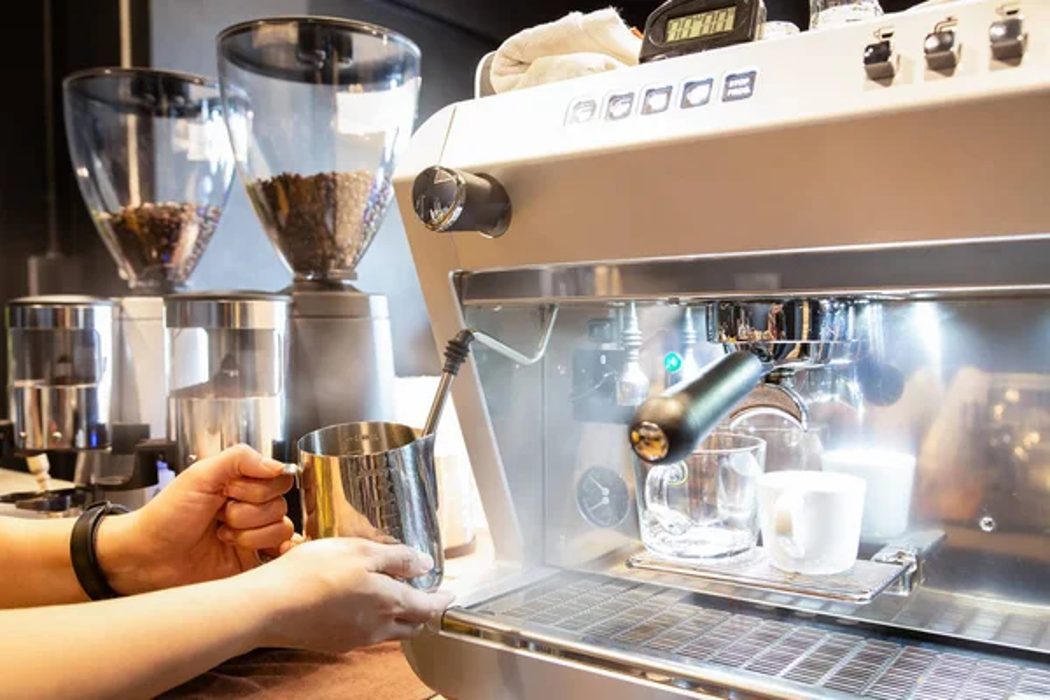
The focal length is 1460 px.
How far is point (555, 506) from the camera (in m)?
1.24
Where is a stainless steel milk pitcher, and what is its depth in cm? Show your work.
Position in the image: (373, 489)
Endpoints: (305, 436), (443, 557)
Apparent size = sqrt((443 - 305)**2 + (557 - 436)**2) = 184 px
Physical size ~ 12.7 cm
Depth = focal length * physical size / apparent size = 1460 * 12.7 / 184 = 100.8 cm
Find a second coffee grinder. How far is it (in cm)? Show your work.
Position in the image: (324, 193)
Endpoints: (310, 18), (342, 420)
Apparent size = sqrt((342 - 310)**2 + (420 - 18)**2) = 403 px
Physical size ~ 45.2 cm
Depth = focal length * physical size / apparent size = 1460 * 45.2 / 403 = 163.8 cm
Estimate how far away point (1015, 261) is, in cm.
92.3
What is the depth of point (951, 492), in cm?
111.8
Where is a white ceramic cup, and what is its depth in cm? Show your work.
Position in the image: (811, 520)
Endpoints: (765, 475), (853, 564)
Apparent size = sqrt((853 - 765)**2 + (564 - 475)**2) = 125 px
Physical size ~ 9.3 cm
Depth = focal length * physical size / apparent size = 1460 * 9.3 / 125 = 108.6 cm
